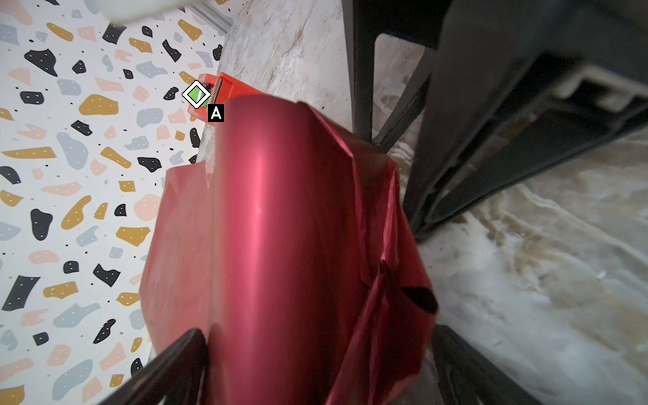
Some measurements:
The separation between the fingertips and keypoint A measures 32.3 cm.
